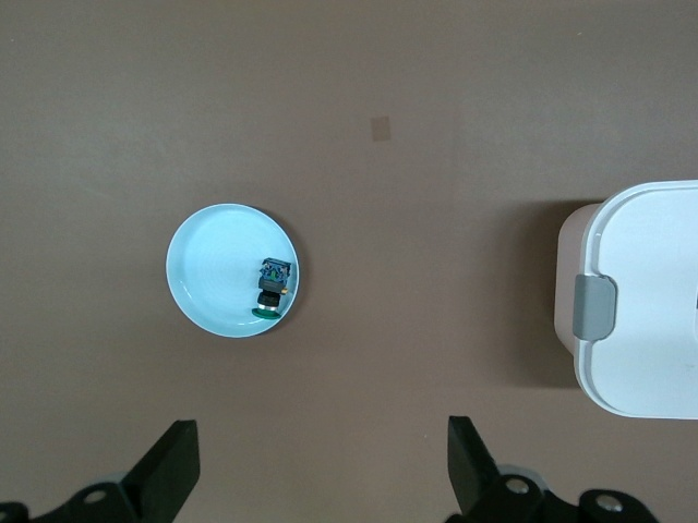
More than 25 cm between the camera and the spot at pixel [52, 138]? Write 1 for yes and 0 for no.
1
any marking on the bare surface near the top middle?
Yes, there's a small, slightly darker brown rectangular patch there.
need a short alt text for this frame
Small figure on a plate near a lidded container
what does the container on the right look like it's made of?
Plastic, by the look of it
